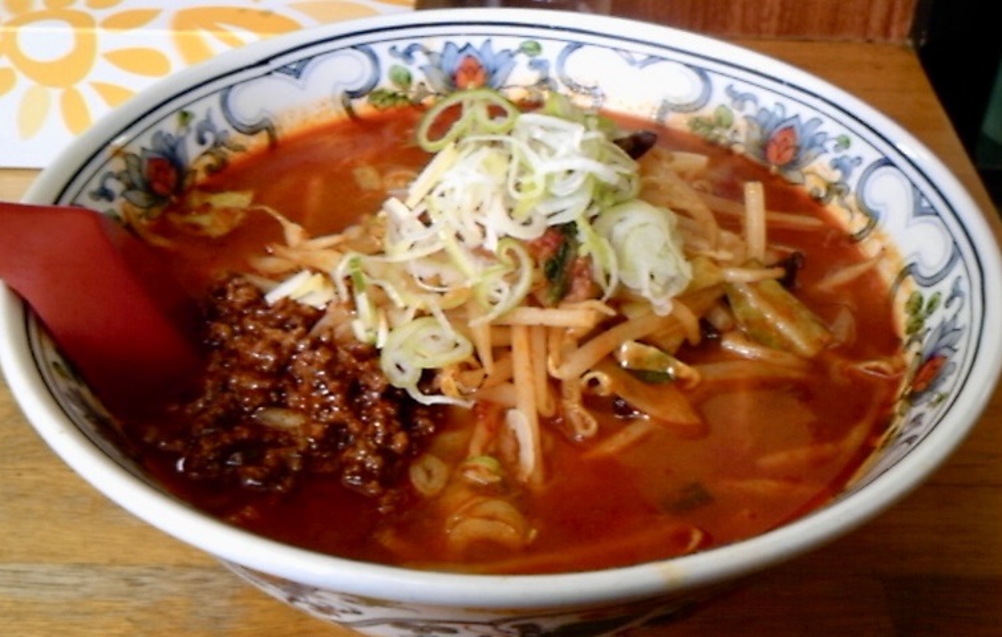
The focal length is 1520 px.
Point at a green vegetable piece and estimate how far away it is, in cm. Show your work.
Position in the image: (777, 317)
Edges: (725, 287), (824, 347)
Size in the image = sqrt((824 - 725)**2 + (347 - 287)**2) = 116 px
Physical size ~ 2.5 cm
Depth = focal length * physical size / size in the image = 1520 * 2.5 / 116 = 32.8 cm
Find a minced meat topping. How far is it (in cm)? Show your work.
Position in the image: (293, 402)
Edges: (209, 365), (416, 453)
Size in the image = sqrt((416 - 209)**2 + (453 - 365)**2) = 225 px
Physical size ~ 4.6 cm
Depth = focal length * physical size / size in the image = 1520 * 4.6 / 225 = 31.1 cm
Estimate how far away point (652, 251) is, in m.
0.323
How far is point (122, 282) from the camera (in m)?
0.298
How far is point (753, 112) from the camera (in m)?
0.379
